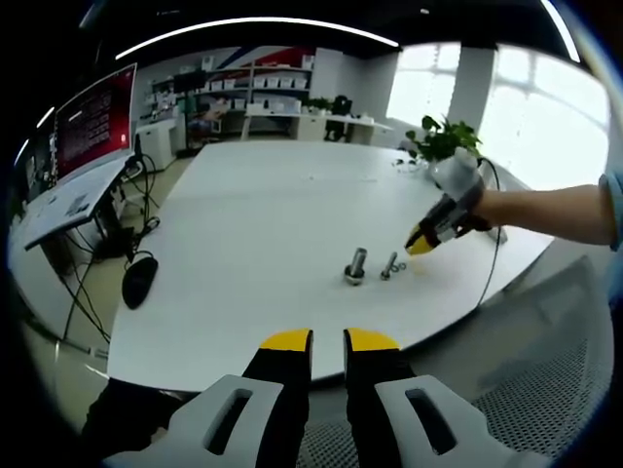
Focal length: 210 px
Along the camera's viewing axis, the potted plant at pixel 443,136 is 78.7 centimeters out.
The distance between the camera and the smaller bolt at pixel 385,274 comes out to 37.2 centimeters.
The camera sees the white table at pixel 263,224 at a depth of 45.6 centimeters.
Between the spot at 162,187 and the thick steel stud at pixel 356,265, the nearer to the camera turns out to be the thick steel stud at pixel 356,265.
